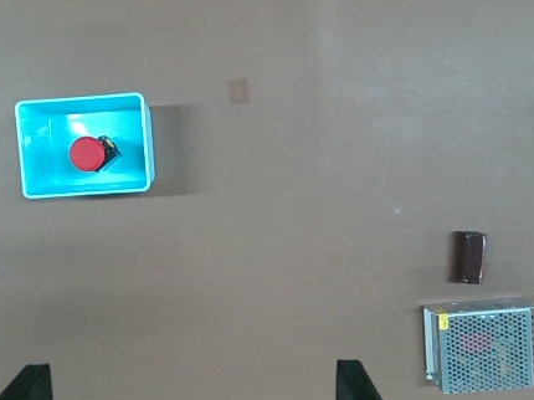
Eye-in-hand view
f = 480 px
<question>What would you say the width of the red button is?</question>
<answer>3.8 centimetres</answer>
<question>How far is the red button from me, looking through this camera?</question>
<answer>52.3 centimetres</answer>
